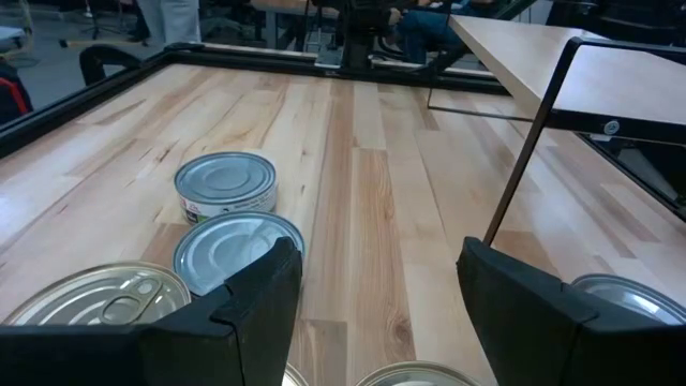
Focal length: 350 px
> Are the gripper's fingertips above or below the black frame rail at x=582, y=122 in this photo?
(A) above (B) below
B
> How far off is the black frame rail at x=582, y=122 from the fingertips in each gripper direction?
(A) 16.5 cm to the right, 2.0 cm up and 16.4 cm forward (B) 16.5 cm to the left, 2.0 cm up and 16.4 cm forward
A
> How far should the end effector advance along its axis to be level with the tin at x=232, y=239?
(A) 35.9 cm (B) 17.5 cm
B
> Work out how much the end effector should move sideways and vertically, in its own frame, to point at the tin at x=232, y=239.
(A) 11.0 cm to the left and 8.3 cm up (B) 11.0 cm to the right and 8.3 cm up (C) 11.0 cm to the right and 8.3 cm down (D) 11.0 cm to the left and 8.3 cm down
D
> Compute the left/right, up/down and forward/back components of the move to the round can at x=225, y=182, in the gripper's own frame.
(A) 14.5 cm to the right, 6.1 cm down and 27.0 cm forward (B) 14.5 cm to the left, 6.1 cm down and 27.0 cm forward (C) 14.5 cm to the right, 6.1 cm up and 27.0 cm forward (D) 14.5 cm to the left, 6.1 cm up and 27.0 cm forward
B
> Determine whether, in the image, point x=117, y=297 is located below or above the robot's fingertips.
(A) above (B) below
B
